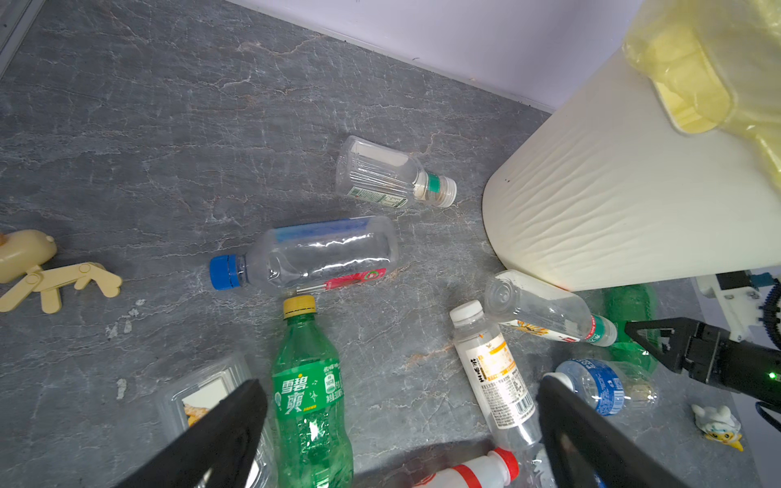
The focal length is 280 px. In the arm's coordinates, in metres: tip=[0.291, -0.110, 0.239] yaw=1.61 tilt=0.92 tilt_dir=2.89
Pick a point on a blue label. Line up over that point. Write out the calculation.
Blue label: at (606, 378)
Going straight down, the gripper lands at: (323, 378)
Error right in the picture ≈ 0.349 m
Error up in the picture ≈ -0.007 m
Picture right, in the arm's axes = (cos(yaw), sin(yaw)) = (cos(1.61), sin(1.61)) = (-0.039, 0.999)
Picture up, in the arm's axes = (-sin(yaw), cos(yaw)) = (-0.999, -0.039)
Move = error right × picture right + error up × picture up = 0.349 × (-0.039, 0.999) + (-0.007) × (-0.999, -0.039) = (-0.007, 0.349) m
New position = tip + move = (0.291, -0.110) + (-0.007, 0.349) = (0.284, 0.239) m
Length of the move = √((-0.007)² + 0.349²) = 0.349 m
Already lined up (within 0.02 m)? 0.349 ≥ 0.02, so no
